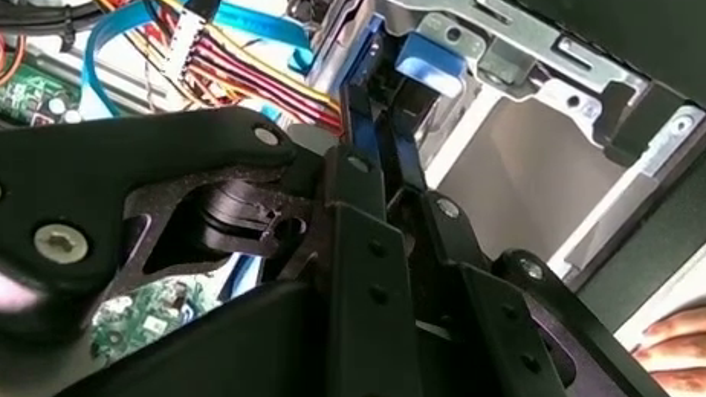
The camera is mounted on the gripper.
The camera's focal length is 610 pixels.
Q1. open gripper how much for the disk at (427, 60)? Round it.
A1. ~1cm

